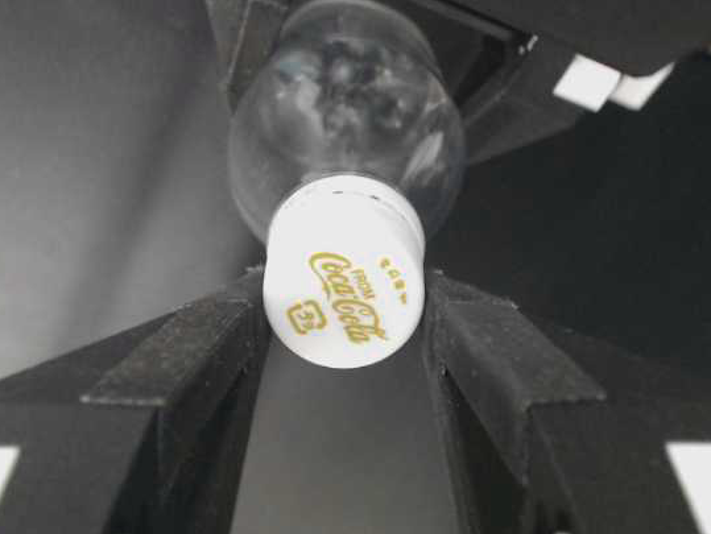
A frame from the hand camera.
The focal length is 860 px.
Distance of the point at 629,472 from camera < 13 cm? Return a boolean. true
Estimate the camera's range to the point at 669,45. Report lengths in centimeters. It's about 14.7 cm away.
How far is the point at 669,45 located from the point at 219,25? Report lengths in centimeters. Approximately 14.1 cm.
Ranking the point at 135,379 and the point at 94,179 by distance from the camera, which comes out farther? The point at 94,179.
